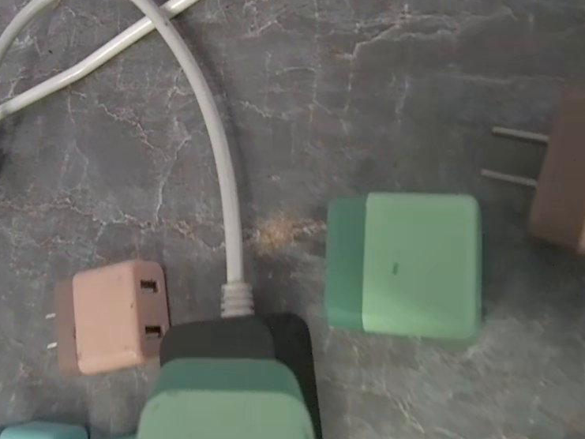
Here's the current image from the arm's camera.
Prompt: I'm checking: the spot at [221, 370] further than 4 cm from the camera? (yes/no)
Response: Yes.

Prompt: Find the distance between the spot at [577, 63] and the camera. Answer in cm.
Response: Approx. 18.4 cm.

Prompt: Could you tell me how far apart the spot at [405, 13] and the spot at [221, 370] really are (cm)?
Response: Approx. 16.2 cm.

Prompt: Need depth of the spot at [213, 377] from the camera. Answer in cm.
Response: Approx. 8.9 cm.

